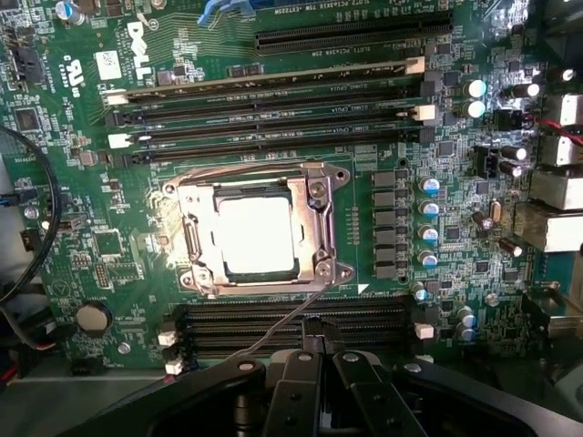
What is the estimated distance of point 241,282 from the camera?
20.7cm

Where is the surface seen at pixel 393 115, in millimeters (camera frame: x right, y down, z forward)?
(50, -53, 175)

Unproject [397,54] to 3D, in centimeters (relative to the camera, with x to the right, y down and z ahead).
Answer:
(5.1, -8.1, 17.1)

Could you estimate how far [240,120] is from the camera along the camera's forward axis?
18.3 centimetres

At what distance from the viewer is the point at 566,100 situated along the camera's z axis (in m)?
0.157

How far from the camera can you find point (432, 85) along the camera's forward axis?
0.156m

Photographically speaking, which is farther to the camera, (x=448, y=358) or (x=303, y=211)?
(x=448, y=358)

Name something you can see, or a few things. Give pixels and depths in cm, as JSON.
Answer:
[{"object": "cpu", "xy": [258, 235], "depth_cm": 19.6}, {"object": "motherboard", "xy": [109, 209], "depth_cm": 20.7}]

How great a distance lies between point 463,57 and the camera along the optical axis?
16.9cm

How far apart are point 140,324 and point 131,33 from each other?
0.169m

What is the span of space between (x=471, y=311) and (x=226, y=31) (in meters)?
0.203

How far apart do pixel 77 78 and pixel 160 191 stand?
7.2 cm

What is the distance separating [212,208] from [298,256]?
5.4 centimetres

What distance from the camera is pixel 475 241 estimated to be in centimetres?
19.5

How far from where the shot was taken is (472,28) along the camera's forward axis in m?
0.165

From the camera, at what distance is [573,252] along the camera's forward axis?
0.177 metres

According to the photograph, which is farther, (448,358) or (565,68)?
(448,358)

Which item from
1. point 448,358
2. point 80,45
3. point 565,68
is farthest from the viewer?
point 448,358
